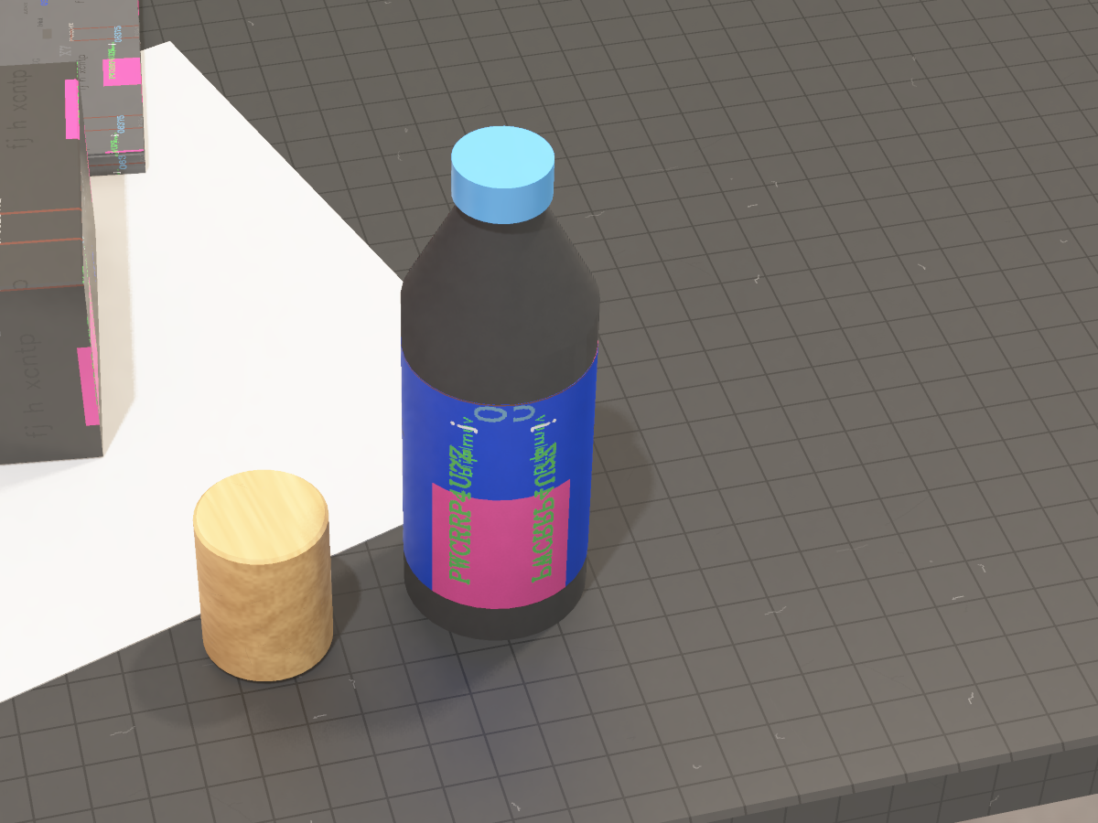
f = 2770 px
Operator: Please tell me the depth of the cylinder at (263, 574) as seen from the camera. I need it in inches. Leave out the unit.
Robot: 33.4
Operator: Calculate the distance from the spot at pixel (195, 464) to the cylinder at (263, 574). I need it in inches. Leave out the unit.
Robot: 4.6
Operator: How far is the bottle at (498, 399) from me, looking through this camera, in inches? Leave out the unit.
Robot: 32.6
